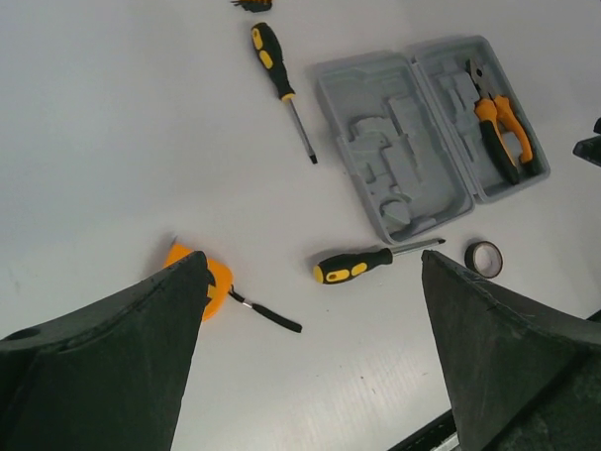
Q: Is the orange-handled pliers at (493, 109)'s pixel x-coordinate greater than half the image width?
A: yes
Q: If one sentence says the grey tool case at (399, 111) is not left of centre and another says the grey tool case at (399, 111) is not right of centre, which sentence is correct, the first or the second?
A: the first
